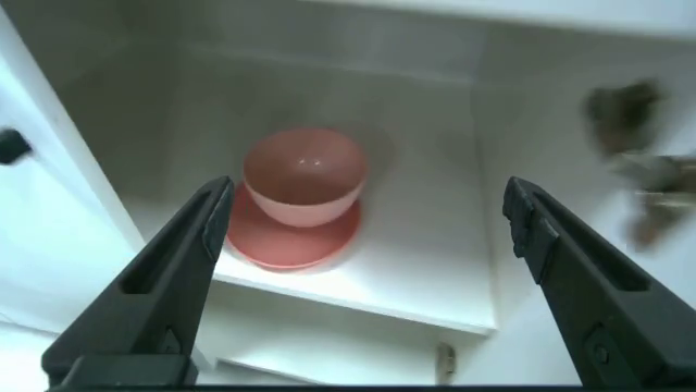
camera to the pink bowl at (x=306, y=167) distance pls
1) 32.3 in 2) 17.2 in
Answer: 2
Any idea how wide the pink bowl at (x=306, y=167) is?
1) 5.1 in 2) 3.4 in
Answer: 1
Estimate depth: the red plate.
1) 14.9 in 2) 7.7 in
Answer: 1
